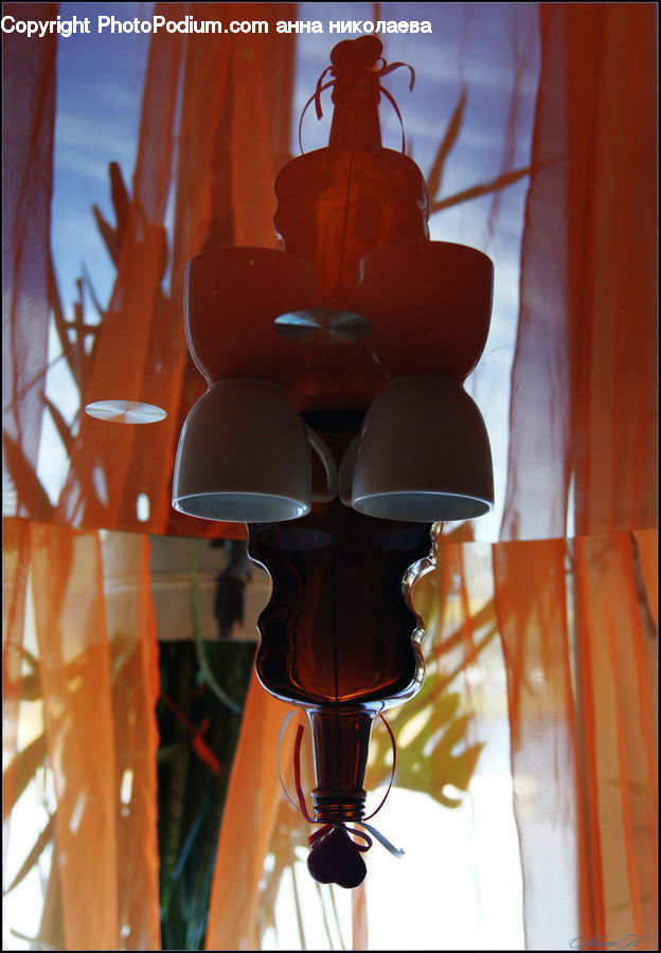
distance the ribbon tied on bottle neck seen at (337, 837) to the bottle neck seen at (340, 761) (cm) = 4.4
the ribbon tied on bottle neck seen at (337, 837) distance from viewpoint (cm) = 79.2
the cup rim seen at (242, 500) depth from viewpoint (cm) = 78.2
the bottle neck seen at (340, 761) range from camera (cm) = 80.7
sensor-to-brown glass bottle seen at (340, 631) distance (cm) = 81.7
